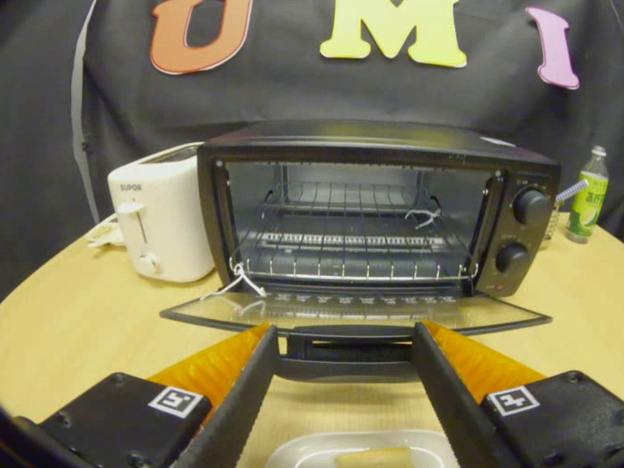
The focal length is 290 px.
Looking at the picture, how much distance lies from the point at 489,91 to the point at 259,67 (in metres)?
0.521

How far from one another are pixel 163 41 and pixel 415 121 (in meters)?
0.657

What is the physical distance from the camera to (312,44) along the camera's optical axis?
1.681ft

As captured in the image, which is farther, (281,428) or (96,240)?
(96,240)

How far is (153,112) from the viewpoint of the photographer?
573 millimetres

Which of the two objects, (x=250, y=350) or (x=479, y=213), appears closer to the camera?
(x=250, y=350)

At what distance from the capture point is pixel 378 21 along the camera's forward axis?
1.589ft

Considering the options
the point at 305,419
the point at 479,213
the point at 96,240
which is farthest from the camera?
the point at 96,240

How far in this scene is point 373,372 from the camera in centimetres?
13.5

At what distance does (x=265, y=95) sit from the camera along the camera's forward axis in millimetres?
555

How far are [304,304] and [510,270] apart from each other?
21.1 cm

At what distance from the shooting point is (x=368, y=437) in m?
0.158

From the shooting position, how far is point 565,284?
29.2 centimetres

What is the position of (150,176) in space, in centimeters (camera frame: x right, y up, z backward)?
(-17.1, 6.6, -26.9)

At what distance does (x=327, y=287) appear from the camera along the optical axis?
302 millimetres

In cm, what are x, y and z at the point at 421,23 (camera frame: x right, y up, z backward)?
(23.4, 56.0, -47.5)

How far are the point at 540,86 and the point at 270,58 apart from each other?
2.154ft

